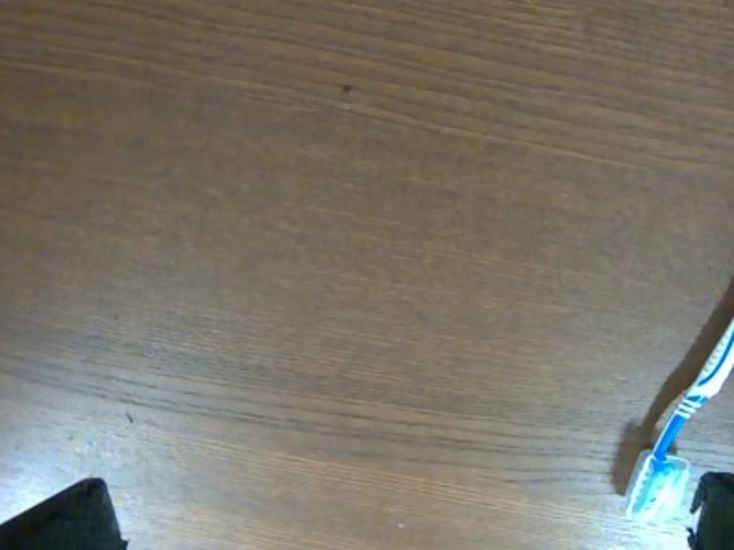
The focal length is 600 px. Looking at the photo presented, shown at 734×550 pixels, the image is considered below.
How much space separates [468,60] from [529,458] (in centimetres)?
19.8

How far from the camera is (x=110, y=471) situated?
0.34 metres

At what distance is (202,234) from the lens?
0.989 ft

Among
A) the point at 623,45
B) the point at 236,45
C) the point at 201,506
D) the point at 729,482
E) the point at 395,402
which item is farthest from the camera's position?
the point at 201,506

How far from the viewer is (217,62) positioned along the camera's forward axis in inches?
11.17

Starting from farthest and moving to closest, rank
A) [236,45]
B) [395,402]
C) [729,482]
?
[395,402] > [236,45] > [729,482]

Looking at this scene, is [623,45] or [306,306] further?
[306,306]

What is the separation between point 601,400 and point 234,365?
18.7cm

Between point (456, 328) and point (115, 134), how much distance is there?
188 millimetres

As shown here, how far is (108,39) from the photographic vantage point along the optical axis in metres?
0.29

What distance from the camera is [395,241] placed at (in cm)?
28.9

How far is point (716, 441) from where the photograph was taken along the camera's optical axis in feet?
0.94

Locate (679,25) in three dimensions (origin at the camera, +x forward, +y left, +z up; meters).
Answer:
(0.253, -0.136, 0.109)

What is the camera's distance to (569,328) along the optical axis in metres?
0.29

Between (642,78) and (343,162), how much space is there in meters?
0.14

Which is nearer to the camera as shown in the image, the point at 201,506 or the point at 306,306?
the point at 306,306

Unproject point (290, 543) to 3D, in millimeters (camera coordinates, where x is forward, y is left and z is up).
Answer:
(332, 42, -149)

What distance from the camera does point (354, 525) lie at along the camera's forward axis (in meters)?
0.32

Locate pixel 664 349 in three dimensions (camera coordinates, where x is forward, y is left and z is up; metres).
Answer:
(0.282, -0.145, -0.036)

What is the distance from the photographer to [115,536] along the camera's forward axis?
0.10 metres

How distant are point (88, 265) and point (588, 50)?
26.0cm

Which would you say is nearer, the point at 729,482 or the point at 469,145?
the point at 729,482

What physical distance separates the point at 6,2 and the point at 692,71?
0.31 metres
